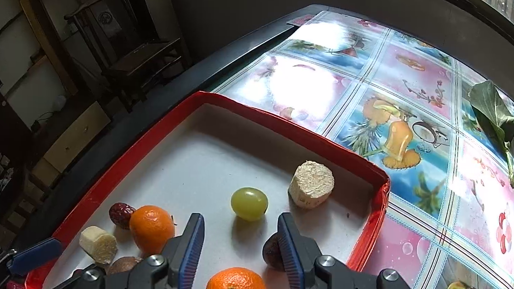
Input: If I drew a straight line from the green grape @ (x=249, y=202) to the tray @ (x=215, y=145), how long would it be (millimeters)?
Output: 76 mm
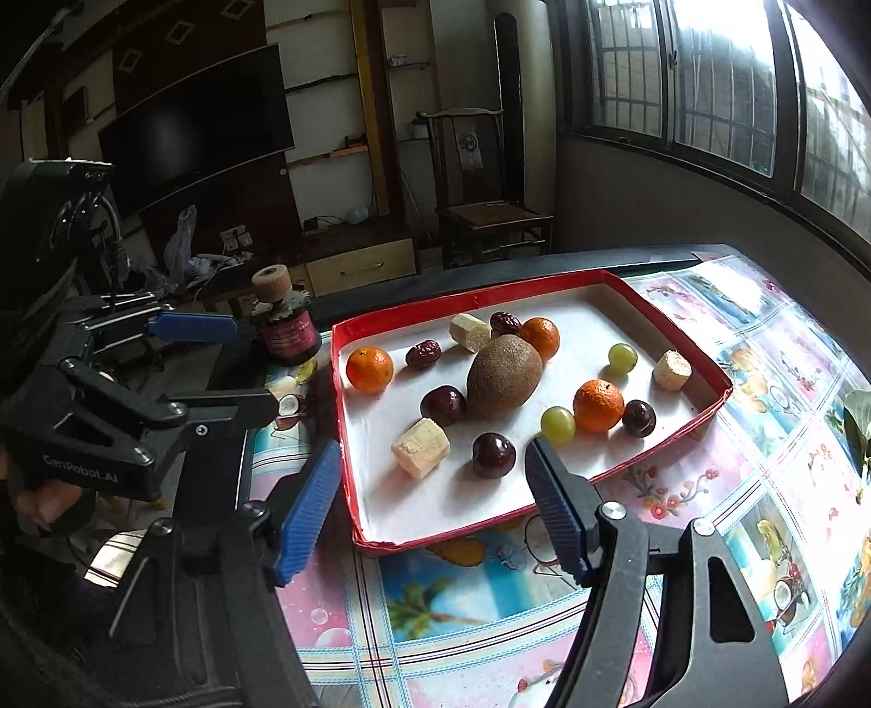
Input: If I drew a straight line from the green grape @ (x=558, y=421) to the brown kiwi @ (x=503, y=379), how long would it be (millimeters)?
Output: 44 mm
